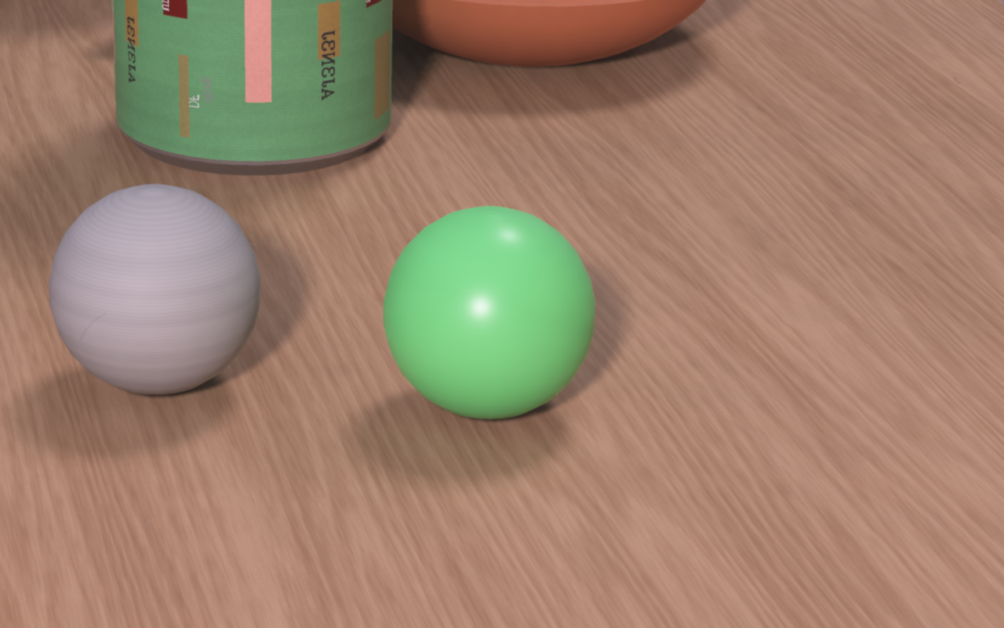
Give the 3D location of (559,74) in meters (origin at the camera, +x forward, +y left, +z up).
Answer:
(0.712, -0.015, 0.062)

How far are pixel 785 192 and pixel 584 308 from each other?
0.471 ft

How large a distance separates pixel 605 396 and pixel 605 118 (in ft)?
0.547

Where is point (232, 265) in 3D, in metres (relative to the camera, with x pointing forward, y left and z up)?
(0.506, 0.050, 0.009)

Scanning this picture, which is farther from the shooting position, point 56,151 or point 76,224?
point 56,151

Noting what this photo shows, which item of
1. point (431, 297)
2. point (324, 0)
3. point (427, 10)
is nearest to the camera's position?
point (431, 297)

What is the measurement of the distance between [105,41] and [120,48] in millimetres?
91

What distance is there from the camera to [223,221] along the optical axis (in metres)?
0.511

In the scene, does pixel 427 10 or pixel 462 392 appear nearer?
pixel 462 392

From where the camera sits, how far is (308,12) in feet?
2.031

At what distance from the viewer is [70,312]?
50.4 centimetres

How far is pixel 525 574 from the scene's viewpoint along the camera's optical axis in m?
0.459

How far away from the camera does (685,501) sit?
1.595ft

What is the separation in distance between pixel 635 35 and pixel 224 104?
0.416 ft

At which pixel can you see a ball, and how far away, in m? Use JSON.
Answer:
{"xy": [489, 312], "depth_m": 0.492}

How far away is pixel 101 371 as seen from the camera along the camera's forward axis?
509 mm

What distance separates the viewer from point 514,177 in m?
0.639

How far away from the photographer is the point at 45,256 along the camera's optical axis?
585mm
